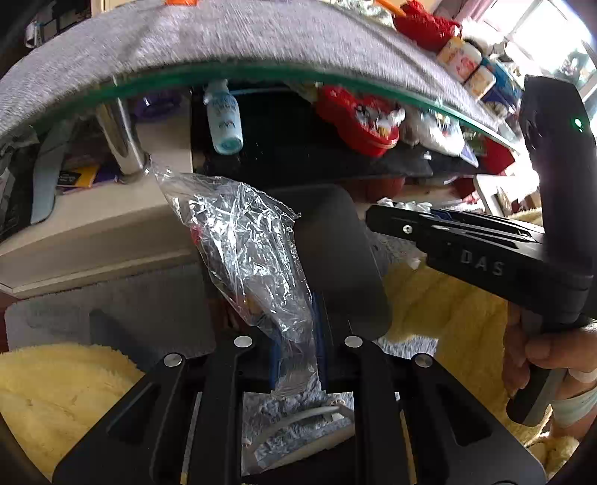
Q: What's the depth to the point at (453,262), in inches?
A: about 3.0 in
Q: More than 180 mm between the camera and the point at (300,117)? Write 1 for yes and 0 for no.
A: 1
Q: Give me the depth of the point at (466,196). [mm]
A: about 709 mm
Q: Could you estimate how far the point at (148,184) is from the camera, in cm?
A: about 22.1 cm
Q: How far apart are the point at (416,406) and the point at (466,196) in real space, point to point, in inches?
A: about 36.6 in
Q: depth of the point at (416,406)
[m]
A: about 0.048 m
